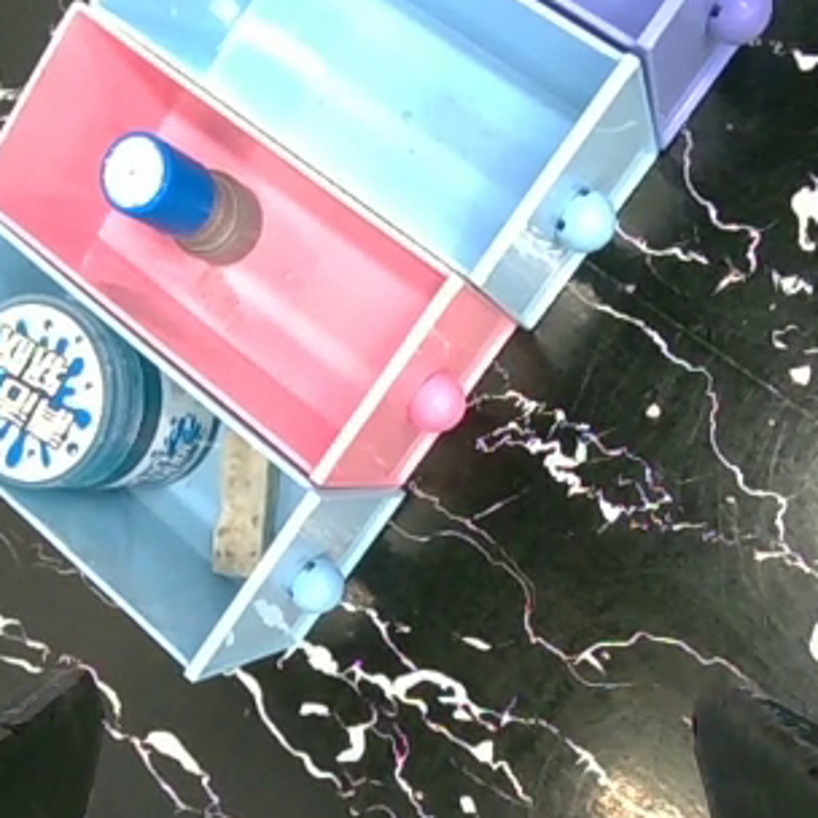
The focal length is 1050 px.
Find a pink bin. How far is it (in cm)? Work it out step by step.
Position in the image: (337, 337)
Edge pixels: (16, 109), (448, 426)
Size in pixels = sqrt((448 - 16)**2 + (426 - 109)**2) = 536 px
True size ~ 18.0 cm
Distance = focal length * true size / size in pixels = 1050 * 18.0 / 536 = 35.3 cm
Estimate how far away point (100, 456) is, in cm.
34.6
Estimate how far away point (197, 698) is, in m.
0.416
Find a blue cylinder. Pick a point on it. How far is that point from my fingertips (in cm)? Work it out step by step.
Where the fingertips would meet: at (396, 698), depth ~ 14.9 cm
Blue cylinder: at (152, 181), depth ~ 33.8 cm
Forward = object depth - fingertip depth = 33.8 - 14.9 = 18.9 cm
Right of the fingertips ~ -8.1 cm
Down from the fingertips ~ -14.2 cm
Distance = sqrt(forward**2 + right**2 + down**2) = sqrt(18.9**2 + (-8.1)**2 + (-14.2)**2) = 25.0 cm
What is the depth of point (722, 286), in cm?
35.1
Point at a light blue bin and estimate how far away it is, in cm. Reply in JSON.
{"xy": [396, 65], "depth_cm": 37.8}
